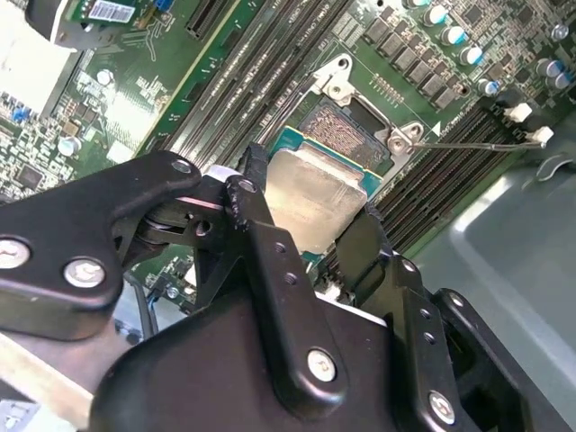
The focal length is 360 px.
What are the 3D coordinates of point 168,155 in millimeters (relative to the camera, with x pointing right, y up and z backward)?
(-35, 17, -105)

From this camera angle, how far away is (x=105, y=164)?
20.6 cm

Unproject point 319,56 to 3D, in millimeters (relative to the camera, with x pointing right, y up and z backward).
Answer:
(17, 82, -184)

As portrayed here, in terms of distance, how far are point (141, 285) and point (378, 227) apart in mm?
176

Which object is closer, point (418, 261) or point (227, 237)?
point (227, 237)

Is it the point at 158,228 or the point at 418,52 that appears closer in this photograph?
the point at 158,228

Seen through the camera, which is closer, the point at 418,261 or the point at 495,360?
the point at 495,360

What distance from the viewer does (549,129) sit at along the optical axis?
0.186 metres

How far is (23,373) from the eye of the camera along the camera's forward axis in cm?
5.3

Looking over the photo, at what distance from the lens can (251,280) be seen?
0.079m

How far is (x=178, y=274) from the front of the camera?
24.0 centimetres

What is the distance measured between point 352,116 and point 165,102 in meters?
0.102

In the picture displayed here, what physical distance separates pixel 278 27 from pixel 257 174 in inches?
3.70

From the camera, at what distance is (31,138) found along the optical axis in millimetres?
198

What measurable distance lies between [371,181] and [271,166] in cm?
4.1

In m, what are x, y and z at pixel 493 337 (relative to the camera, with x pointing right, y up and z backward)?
(0.061, -0.036, -0.103)

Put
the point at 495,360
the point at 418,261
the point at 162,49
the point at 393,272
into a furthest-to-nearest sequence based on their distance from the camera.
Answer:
1. the point at 418,261
2. the point at 162,49
3. the point at 393,272
4. the point at 495,360

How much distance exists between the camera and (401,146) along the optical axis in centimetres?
19.9

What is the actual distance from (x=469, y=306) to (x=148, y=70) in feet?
0.595

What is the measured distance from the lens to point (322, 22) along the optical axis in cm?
17.6

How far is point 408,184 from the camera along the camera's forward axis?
0.701 feet

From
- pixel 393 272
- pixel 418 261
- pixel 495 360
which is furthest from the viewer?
pixel 418 261

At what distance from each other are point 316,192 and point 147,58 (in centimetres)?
11.7
